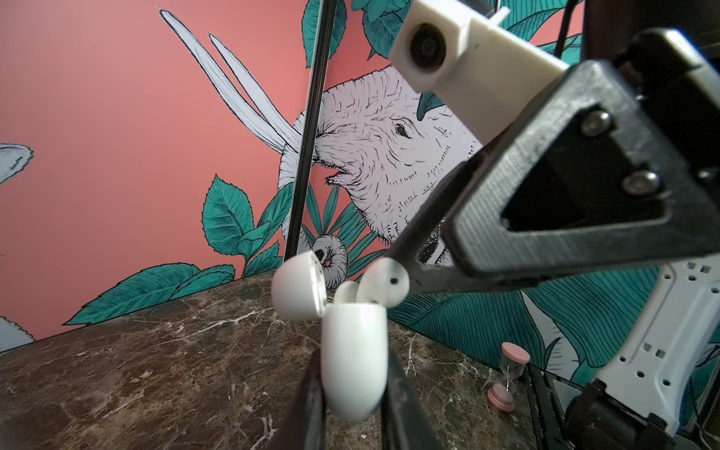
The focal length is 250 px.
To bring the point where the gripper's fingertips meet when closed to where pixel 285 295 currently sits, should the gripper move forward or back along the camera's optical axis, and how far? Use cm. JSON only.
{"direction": "back", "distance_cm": 1.7}

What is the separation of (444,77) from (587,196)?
83 mm

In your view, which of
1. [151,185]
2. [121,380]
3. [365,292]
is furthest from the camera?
[151,185]

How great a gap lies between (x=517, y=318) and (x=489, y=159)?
2.229ft

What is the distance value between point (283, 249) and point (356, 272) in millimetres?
279

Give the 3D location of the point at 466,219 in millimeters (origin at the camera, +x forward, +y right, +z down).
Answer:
(67, 30, 1)

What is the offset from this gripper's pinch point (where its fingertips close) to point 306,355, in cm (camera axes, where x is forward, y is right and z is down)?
(38.8, -8.8, 19.6)

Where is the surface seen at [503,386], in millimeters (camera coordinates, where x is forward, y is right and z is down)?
(472, 282, 296)

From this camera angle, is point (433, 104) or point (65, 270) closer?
point (65, 270)

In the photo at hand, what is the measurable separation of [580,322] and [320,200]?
739 mm

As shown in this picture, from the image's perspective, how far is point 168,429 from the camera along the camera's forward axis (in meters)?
0.314

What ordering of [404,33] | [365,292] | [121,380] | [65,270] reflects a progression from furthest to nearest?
[65,270] → [121,380] → [404,33] → [365,292]

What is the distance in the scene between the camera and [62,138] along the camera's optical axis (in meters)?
0.402

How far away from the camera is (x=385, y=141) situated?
746 millimetres

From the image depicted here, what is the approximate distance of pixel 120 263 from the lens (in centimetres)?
50.2

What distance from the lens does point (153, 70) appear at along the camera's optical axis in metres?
0.485

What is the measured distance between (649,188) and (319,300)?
103 millimetres

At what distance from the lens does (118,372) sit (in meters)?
0.371

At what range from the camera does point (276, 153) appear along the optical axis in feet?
2.565

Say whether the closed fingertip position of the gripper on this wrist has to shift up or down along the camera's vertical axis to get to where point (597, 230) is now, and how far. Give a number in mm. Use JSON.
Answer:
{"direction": "up", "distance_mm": 47}

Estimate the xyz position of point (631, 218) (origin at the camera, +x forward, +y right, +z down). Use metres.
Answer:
(0.078, 0.086, 0.000)

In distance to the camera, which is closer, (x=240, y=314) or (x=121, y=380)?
(x=121, y=380)

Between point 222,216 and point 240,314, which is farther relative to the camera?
point 222,216

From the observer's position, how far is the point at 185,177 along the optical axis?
0.573 metres

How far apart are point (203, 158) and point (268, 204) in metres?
0.236

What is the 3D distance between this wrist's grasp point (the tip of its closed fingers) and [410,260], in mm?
42

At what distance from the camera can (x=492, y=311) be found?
0.630m
